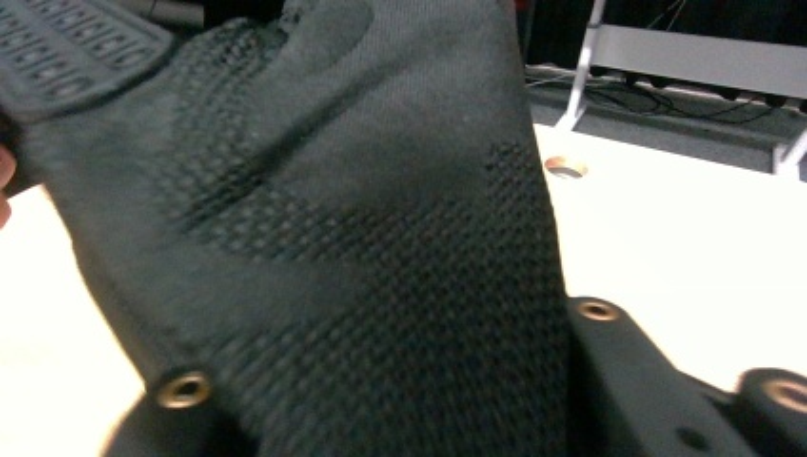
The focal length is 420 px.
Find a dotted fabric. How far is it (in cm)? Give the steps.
Position in the image: (362, 191)
Edge pixels: (69, 228), (554, 228)
Apparent span = 554 - 69 = 485 px
Actual span ≈ 9.0 cm
Distance from the camera = focal length * actual span / apparent span = 420 * 9.0 / 485 = 7.8 cm
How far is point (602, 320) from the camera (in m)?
0.077
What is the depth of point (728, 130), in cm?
169.7
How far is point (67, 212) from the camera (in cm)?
7.5
